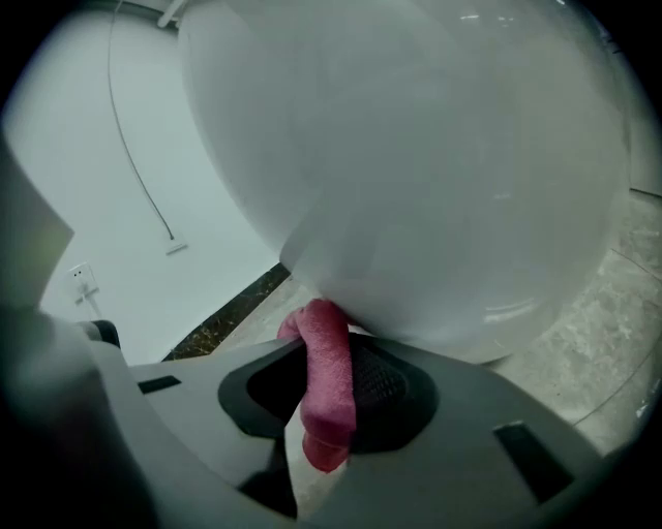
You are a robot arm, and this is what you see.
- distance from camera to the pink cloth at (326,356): 8 cm
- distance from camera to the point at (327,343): 9 cm
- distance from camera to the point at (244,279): 66 cm
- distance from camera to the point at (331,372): 8 cm
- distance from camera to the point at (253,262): 73 cm
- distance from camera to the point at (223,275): 58 cm
